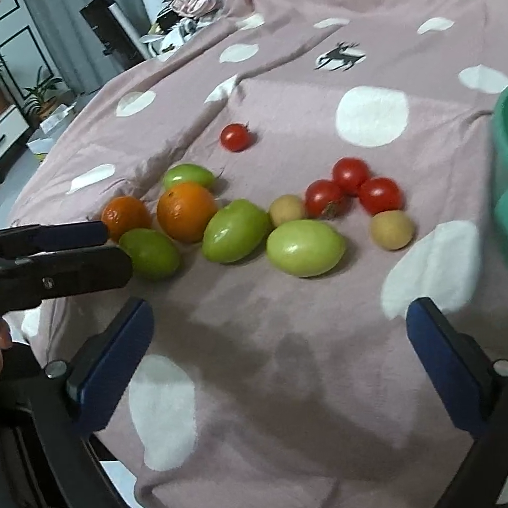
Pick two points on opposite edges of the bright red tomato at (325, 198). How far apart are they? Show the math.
Actual size ≈ 3.0 cm
Edges: (304, 198), (347, 198)
Size in the image = 347 − 304 = 43 px
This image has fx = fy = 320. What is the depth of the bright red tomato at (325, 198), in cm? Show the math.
Depth = focal length × actual size ÷ size in the image = 320 × 3.0 ÷ 43 = 22.3 cm
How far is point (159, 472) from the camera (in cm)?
12.3
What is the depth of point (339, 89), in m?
0.299
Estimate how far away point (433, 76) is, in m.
0.335
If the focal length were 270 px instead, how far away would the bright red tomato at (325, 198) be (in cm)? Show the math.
Depth = focal length × actual size ÷ size in the image = 270 × 3.0 ÷ 43 = 18.8 cm
